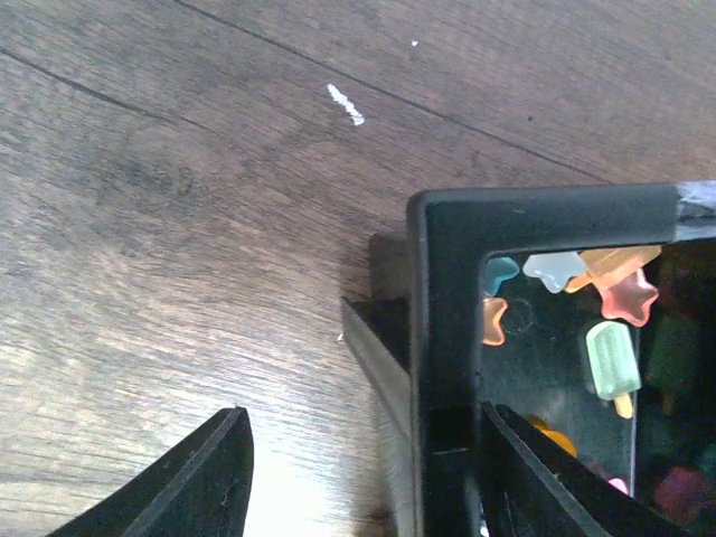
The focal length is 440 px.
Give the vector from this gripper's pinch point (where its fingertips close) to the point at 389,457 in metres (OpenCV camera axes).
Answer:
(0.009, 0.029, 0.055)

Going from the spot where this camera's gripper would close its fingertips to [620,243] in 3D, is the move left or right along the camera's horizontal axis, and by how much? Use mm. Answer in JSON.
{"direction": "right", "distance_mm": 42}

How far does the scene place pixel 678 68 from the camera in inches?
6.06

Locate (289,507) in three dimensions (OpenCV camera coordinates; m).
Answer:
(-0.025, 0.079, 0.146)

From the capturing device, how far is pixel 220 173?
0.13 m

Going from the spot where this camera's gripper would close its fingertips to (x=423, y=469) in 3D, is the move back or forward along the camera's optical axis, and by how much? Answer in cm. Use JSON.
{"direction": "back", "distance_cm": 2.1}

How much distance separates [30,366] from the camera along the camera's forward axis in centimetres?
12.5

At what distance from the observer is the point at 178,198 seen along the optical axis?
0.13 metres

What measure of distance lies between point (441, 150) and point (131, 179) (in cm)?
9.4

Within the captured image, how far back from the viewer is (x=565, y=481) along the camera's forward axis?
0.06m

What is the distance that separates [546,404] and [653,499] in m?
0.06

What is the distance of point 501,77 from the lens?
0.466 ft

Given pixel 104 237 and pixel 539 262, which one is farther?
pixel 539 262

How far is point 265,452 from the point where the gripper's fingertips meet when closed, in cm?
6.2

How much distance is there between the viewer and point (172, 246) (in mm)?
129

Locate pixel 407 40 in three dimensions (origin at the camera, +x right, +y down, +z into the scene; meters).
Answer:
(0.014, -0.072, 0.135)

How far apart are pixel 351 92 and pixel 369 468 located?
12.3cm

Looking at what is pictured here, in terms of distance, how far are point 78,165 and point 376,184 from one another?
0.09 m

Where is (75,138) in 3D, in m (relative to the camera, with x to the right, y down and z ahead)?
(-0.080, -0.037, 0.120)

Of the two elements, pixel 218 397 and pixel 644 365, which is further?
pixel 644 365

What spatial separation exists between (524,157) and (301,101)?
0.07m

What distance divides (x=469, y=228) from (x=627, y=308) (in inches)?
4.56

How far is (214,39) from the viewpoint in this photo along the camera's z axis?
0.12 metres

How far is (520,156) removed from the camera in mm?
146
